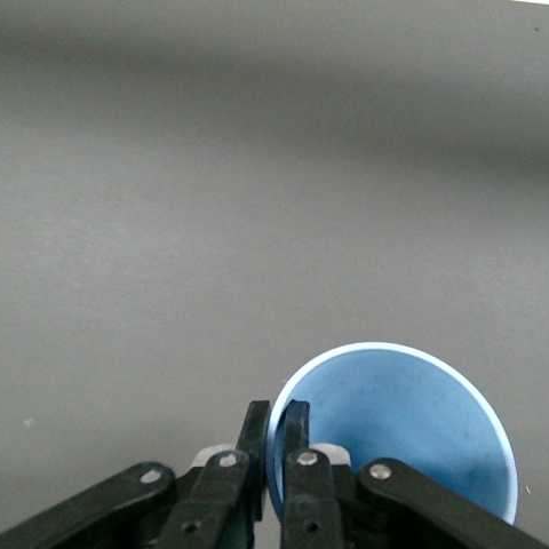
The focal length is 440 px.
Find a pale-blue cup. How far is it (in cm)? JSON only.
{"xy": [384, 399], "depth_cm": 18.2}
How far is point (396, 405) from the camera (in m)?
0.181
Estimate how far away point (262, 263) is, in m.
0.416
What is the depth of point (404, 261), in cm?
42.5
